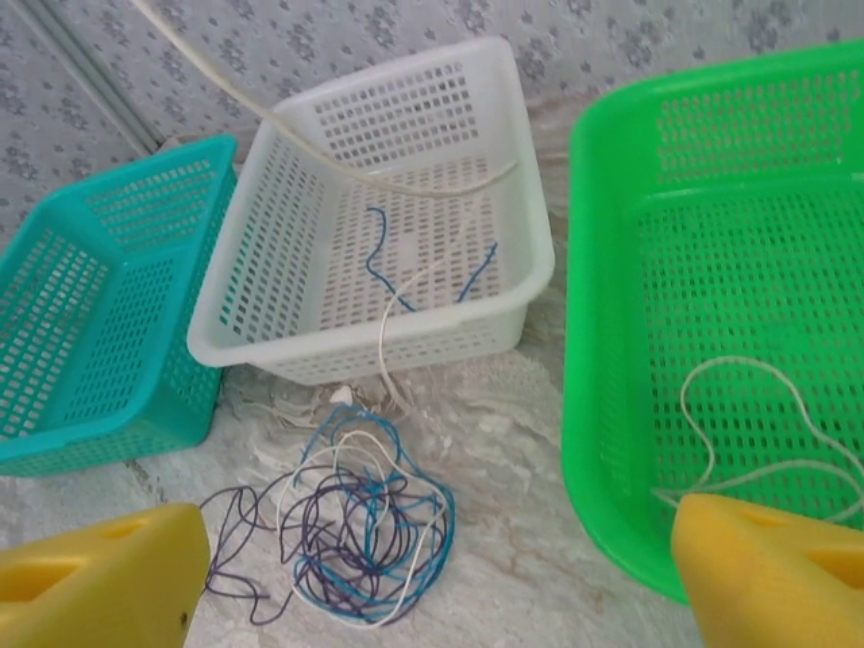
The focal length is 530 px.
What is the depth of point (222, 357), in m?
0.355
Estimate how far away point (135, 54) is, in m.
0.764
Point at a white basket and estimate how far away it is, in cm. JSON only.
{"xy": [257, 270], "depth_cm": 45.4}
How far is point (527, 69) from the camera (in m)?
0.616
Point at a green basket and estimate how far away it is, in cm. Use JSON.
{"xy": [608, 338], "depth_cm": 32.2}
